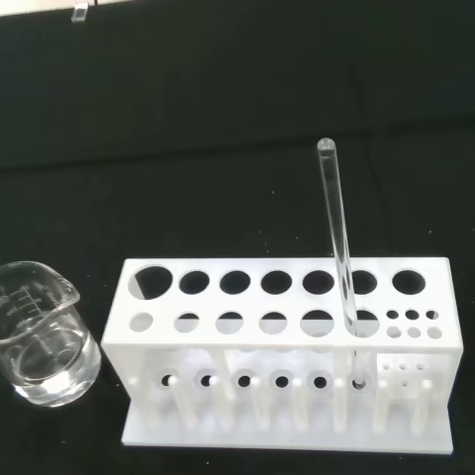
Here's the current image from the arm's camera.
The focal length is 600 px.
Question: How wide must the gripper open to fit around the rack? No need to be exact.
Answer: Approximately 0.13 m.

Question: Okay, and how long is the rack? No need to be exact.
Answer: Roughly 0.22 m at its longest.

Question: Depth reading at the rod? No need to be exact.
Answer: 0.31 m from the camera.

